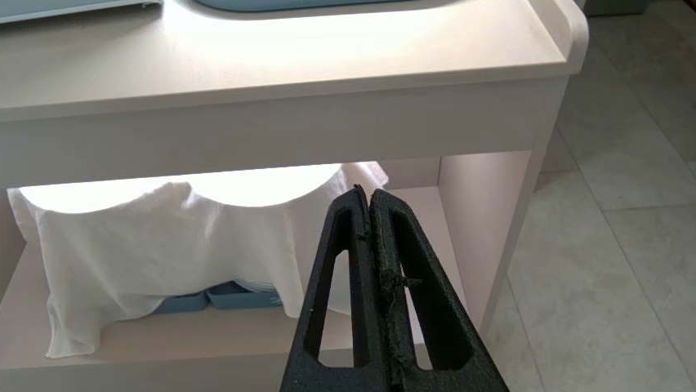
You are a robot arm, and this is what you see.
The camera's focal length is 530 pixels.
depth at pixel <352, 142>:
52.2 cm
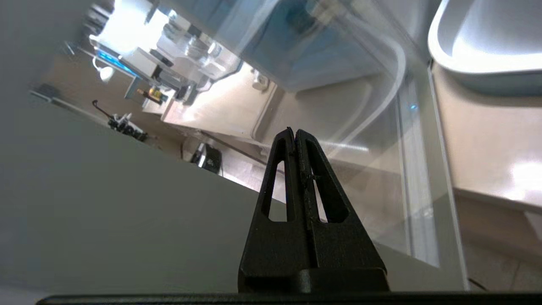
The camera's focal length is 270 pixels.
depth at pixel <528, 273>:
77.9 cm
